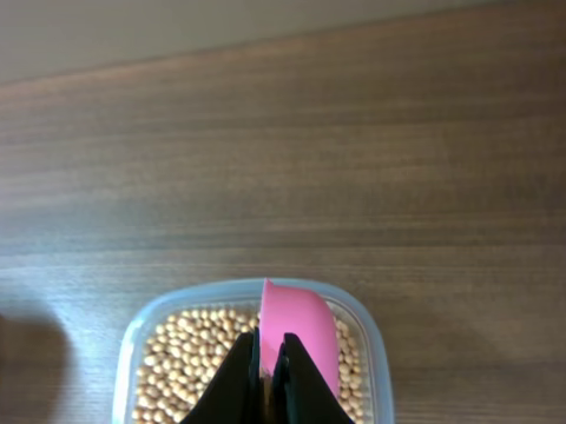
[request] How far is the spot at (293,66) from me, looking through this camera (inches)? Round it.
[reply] About 16 in.
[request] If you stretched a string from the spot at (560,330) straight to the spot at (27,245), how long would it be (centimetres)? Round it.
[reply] About 45 cm.
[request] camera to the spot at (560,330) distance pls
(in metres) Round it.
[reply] About 0.27 m.
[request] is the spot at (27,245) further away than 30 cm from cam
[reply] Yes.
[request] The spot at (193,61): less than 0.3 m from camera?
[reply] No.
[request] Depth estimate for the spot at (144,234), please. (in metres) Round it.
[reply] About 0.35 m.
